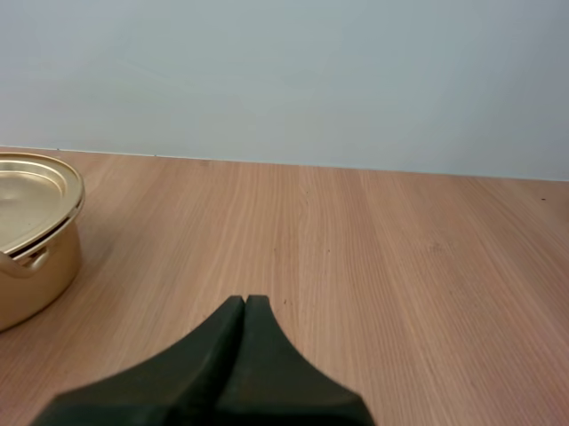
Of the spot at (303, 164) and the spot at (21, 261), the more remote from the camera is the spot at (303, 164).
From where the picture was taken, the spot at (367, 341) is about 25.9 centimetres away.
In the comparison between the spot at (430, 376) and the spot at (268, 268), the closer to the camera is the spot at (430, 376).
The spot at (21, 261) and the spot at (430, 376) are 28.6 centimetres apart.
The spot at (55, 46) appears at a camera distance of 40.3 centimetres.
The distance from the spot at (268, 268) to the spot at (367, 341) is 10.8 centimetres.
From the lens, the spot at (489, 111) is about 44.0 centimetres away.
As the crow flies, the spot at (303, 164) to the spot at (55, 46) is 33.4 centimetres.
